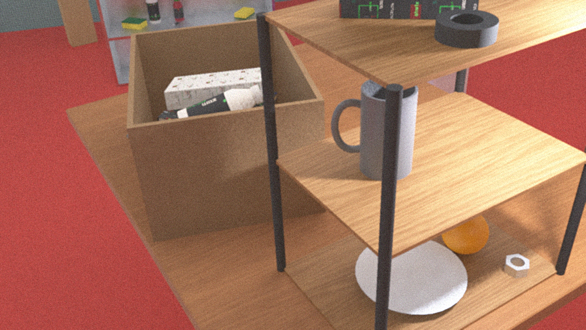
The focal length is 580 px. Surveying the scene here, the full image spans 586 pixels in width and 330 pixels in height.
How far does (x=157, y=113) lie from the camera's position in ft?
4.165

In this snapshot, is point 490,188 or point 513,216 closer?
point 490,188

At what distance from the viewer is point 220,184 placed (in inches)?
36.76

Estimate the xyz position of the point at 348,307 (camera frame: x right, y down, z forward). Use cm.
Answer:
(8.0, 20.3, 82.1)

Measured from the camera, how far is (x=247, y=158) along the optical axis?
0.918 meters

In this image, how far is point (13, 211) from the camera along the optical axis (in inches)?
84.21

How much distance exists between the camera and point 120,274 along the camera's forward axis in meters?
1.835

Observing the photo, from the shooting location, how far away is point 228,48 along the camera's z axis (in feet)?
4.018

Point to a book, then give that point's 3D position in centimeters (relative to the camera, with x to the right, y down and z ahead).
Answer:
(208,86), at (-14.6, -13.6, 100.0)

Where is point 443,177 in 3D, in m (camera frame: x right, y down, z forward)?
(0.190, 0.016, 0.729)

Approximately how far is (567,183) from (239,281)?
62.2 centimetres

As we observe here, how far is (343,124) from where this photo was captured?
1266mm

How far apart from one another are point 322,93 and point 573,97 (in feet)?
5.868

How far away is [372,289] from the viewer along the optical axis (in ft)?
2.723

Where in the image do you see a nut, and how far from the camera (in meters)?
[517,270], 0.843 meters

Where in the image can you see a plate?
(416, 279)

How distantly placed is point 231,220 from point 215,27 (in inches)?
17.32

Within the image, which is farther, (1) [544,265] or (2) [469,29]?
(1) [544,265]

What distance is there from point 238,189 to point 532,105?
208.2 cm

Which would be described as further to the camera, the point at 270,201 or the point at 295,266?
the point at 270,201
